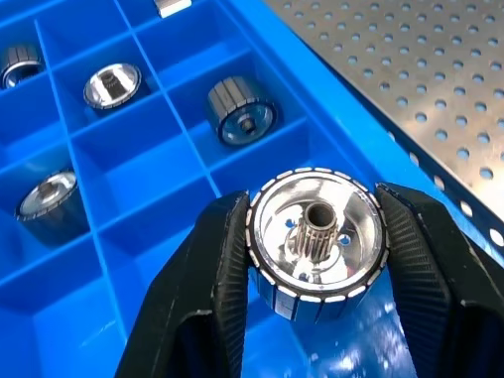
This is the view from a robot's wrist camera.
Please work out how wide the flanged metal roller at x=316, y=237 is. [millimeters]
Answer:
33 mm
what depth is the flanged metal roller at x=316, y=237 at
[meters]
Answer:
0.090 m
